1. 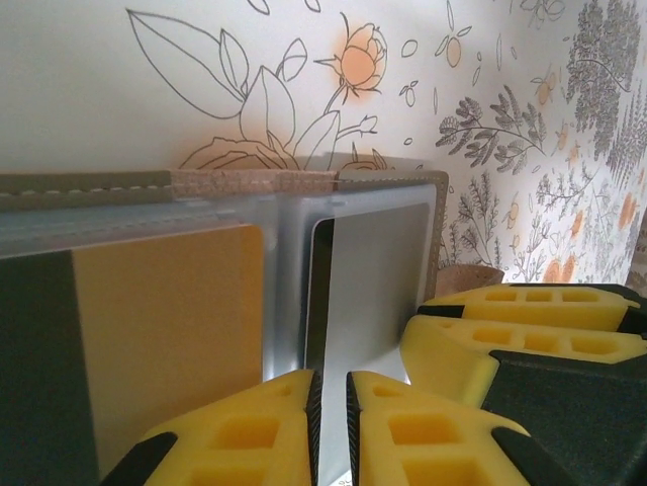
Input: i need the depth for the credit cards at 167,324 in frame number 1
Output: 7.2 cm
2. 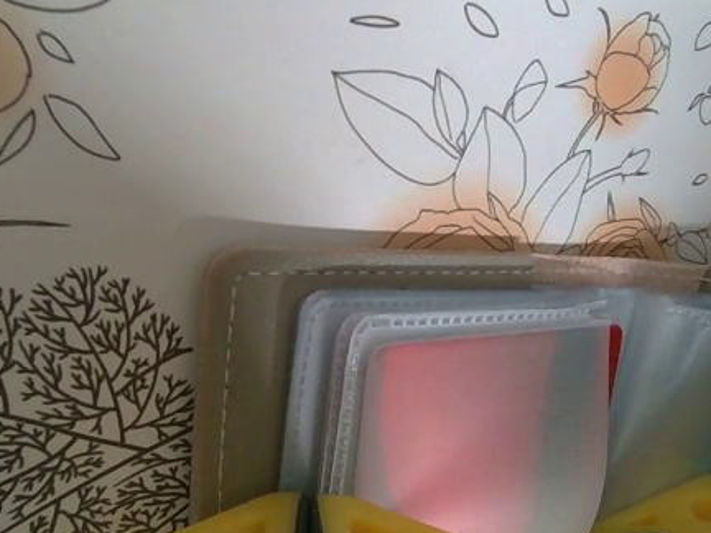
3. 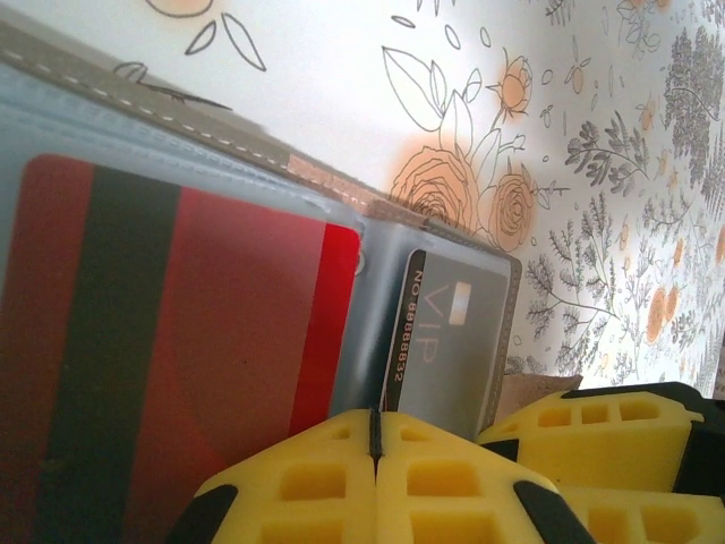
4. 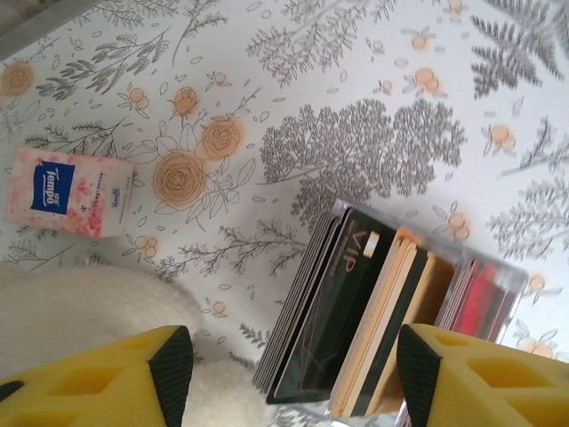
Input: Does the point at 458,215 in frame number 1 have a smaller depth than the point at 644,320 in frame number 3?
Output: Yes
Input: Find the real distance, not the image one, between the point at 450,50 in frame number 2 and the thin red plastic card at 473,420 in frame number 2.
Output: 5.8 cm
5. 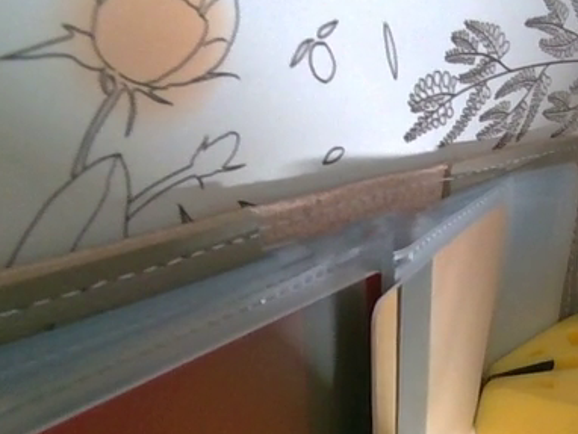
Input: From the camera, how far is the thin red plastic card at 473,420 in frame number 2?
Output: 10.4 cm
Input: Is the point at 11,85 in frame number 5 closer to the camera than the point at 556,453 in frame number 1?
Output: Yes
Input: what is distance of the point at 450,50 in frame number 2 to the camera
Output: 9.9 cm
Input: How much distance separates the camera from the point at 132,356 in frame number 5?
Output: 6.3 cm
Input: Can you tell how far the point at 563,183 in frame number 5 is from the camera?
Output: 13.3 cm
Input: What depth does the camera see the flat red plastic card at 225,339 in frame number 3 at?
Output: 7.3 cm
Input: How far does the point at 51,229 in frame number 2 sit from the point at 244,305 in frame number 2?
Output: 2.7 cm
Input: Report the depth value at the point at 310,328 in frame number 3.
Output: 8.3 cm
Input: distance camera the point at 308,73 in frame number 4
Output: 23.7 cm
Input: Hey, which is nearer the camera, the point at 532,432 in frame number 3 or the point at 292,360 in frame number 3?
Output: The point at 292,360 in frame number 3
